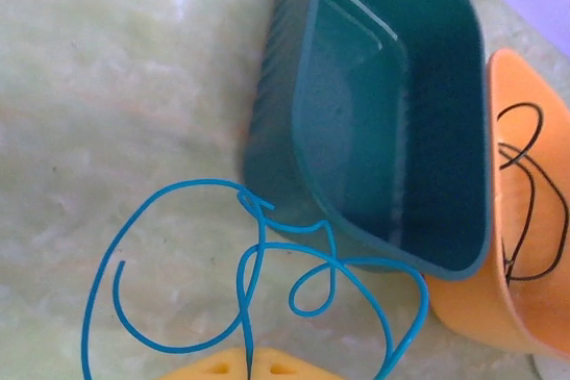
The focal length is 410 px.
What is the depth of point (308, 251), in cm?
23.1
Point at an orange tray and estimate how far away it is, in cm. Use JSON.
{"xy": [537, 311], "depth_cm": 36.1}
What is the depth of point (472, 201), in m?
0.267
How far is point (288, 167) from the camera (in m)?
0.188
